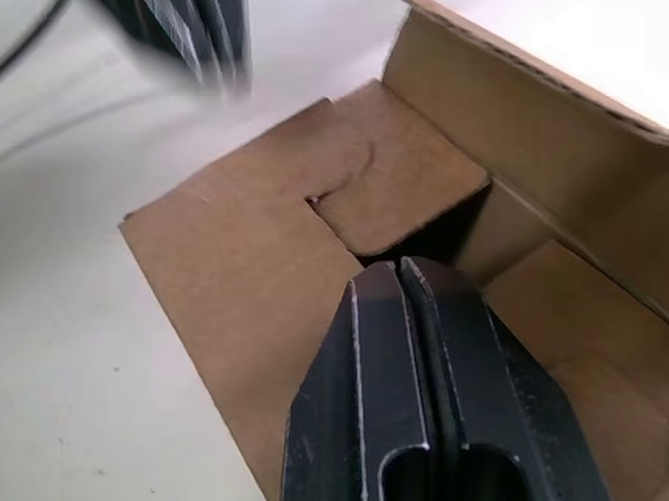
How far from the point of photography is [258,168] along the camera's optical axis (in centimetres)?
13.2

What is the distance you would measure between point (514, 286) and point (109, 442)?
125mm

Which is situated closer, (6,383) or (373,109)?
(373,109)

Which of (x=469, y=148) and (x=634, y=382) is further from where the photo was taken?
(x=469, y=148)

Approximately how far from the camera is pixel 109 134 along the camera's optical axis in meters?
0.256

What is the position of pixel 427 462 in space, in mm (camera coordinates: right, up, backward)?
(9, -21, -59)

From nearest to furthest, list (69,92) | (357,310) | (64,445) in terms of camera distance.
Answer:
(357,310) → (64,445) → (69,92)

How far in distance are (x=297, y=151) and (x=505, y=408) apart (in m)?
0.085

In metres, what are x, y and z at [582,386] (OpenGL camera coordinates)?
(0.037, -0.020, -0.090)

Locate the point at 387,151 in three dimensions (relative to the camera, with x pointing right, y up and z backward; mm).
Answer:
(11, 21, -132)

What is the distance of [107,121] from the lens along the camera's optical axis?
261mm

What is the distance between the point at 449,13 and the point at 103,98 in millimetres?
201

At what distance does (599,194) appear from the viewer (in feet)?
0.311

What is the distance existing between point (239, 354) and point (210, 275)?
1.9 centimetres

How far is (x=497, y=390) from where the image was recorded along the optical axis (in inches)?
2.55

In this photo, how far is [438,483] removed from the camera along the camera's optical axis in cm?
6.1

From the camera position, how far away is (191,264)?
0.394 feet

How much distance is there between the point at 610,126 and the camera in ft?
0.274

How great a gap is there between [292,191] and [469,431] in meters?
0.078

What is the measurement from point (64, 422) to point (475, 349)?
0.149 m

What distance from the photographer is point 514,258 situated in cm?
11.9

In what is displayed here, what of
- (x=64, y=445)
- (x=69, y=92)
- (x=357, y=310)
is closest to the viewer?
(x=357, y=310)
